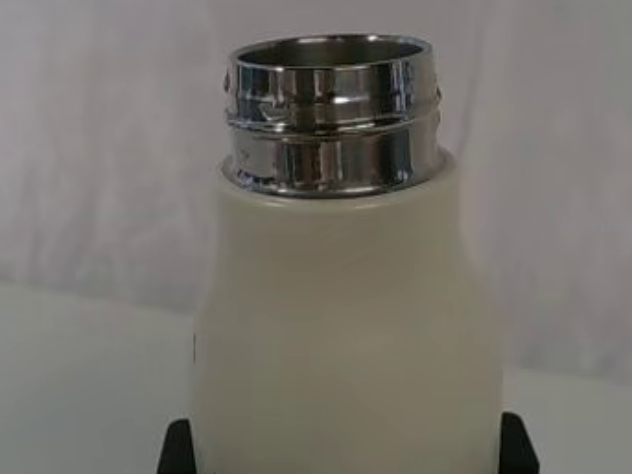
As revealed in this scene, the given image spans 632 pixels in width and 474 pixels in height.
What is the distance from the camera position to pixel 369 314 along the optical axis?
13.5cm

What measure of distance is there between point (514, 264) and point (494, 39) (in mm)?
148

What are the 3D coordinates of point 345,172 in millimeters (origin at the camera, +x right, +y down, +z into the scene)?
(5, -12, 129)

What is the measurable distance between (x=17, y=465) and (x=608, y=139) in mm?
376

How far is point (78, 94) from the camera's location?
545 millimetres

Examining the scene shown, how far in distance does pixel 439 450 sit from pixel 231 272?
53 millimetres

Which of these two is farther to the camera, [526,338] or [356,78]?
[526,338]

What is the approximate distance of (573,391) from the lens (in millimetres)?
414

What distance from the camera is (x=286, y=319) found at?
13.6 centimetres

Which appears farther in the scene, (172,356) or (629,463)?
(172,356)

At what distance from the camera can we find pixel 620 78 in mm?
423

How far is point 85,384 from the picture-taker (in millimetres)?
426

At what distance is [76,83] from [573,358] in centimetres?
41.0

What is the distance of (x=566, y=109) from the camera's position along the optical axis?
439mm

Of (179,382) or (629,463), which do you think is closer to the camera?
(629,463)

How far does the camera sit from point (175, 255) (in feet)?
1.87

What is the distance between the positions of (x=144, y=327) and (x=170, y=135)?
14.3cm

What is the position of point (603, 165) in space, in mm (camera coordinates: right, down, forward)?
(177, -45, 444)

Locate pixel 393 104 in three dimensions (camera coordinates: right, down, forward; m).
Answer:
(0.014, -0.024, 0.130)

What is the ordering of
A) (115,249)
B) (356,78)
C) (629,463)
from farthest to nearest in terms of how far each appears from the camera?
(115,249), (629,463), (356,78)

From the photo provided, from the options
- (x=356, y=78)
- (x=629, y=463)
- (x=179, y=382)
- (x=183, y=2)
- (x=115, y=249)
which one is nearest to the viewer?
(x=356, y=78)

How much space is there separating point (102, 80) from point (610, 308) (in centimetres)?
39.2

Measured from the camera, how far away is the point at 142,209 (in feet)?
1.85
